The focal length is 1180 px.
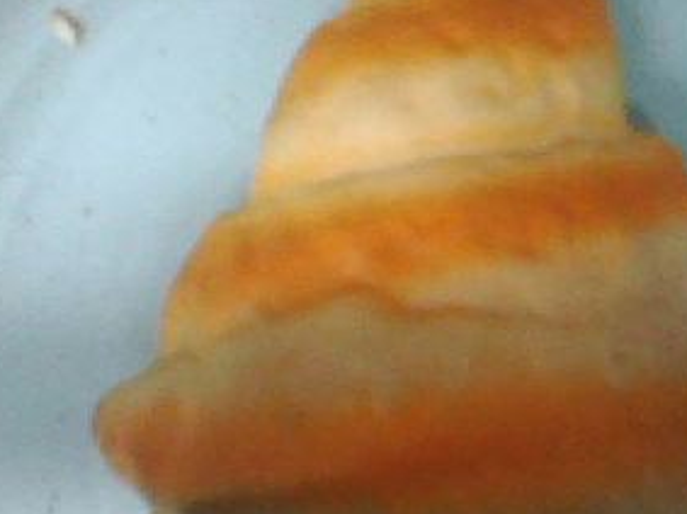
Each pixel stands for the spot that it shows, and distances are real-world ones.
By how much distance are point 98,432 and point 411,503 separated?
43 millimetres

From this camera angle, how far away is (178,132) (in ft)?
0.545

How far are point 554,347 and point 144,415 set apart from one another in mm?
47

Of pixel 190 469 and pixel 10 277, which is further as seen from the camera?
pixel 10 277

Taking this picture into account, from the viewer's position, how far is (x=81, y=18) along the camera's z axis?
0.162 metres

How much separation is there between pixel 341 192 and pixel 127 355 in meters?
0.048

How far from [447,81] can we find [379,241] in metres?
0.021

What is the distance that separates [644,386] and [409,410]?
2.7cm

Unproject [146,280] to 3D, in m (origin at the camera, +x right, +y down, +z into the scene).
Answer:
(-0.027, 0.003, 0.167)

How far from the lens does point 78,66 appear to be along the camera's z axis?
0.163m

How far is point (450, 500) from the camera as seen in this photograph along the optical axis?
121 mm

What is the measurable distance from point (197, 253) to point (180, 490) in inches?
1.15

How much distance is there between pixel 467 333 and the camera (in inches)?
4.92

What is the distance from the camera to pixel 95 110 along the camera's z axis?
16.4 cm

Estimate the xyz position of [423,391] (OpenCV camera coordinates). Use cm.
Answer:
(0.8, 1.4, 12.2)

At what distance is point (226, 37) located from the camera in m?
0.166

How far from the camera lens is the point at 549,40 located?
0.463ft

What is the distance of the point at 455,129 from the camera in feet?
0.444

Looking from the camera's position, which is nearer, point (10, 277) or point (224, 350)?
point (224, 350)

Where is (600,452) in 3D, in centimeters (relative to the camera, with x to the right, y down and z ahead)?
(2.7, 2.1, 12.5)
